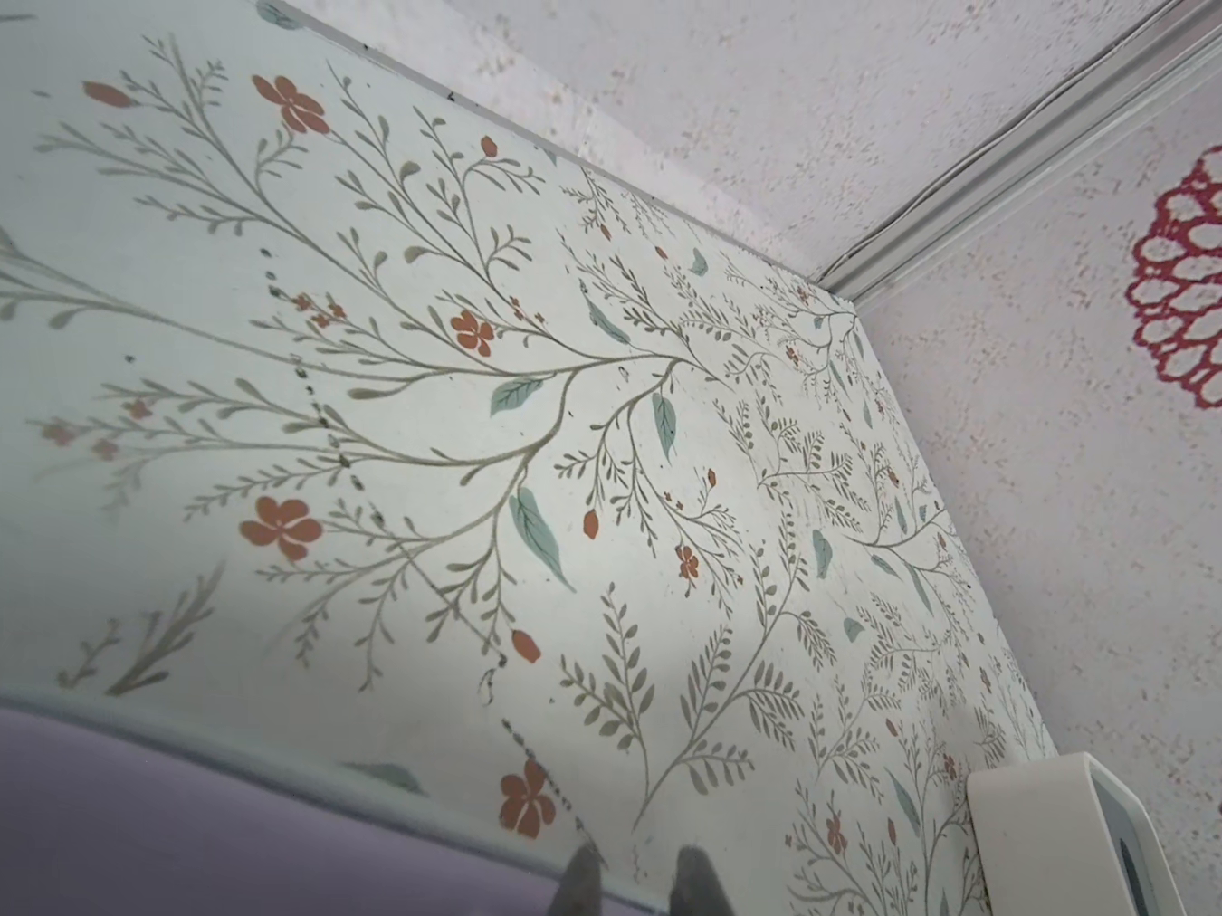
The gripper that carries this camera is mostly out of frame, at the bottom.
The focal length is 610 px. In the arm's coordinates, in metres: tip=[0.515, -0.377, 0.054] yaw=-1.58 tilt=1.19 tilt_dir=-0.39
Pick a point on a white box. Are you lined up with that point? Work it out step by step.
White box: at (1040, 901)
Spot straight below the gripper: (455, 902)
Error right in the picture ≈ 0.283 m
Error up in the picture ≈ 0.010 m
Picture right, in the arm's axes = (cos(yaw), sin(yaw)) = (cos(-1.58), sin(-1.58)) = (-0.009, -1.000)
Picture up, in the arm's axes = (-sin(yaw), cos(yaw)) = (1.000, -0.009)
Move = error right × picture right + error up × picture up = 0.283 × (-0.009, -1.000) + 0.010 × (1.000, -0.009) = (0.007, -0.283) m
New position = tip + move = (0.515, -0.377) + (0.007, -0.283) = (0.522, -0.660) m
Length of the move = √(0.007² + (-0.283)²) = 0.283 m
Lined up (within 0.02 m)? 0.283 ≥ 0.02, so no
